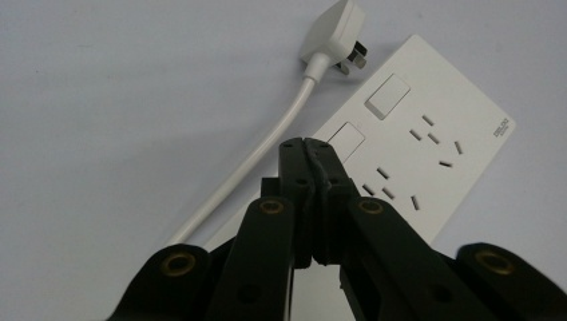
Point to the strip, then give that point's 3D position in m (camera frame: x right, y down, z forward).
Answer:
(429, 134), at (0.085, -0.015, 0.165)

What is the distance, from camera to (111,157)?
0.537 feet

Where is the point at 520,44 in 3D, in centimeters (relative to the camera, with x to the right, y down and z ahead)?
(18.3, -8.8, 22.0)

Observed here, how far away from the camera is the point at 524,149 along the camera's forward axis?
0.199 m

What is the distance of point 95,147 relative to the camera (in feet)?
0.537

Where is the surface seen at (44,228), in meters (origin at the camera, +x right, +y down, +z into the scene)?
(-0.125, 0.036, 0.152)

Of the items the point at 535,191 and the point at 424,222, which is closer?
the point at 424,222

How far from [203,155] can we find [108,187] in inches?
2.14

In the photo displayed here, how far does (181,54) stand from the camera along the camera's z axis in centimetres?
18.3

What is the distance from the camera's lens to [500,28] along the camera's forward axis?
22.1 cm

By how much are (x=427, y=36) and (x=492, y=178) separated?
110 mm

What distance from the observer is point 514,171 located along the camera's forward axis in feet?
0.638

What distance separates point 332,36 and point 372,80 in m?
0.034

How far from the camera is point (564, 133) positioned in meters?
0.207

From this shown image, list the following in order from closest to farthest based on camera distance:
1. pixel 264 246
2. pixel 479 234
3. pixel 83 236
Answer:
1. pixel 264 246
2. pixel 83 236
3. pixel 479 234

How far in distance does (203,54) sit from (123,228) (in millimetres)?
114

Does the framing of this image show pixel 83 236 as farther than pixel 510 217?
No

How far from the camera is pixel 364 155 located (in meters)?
0.157
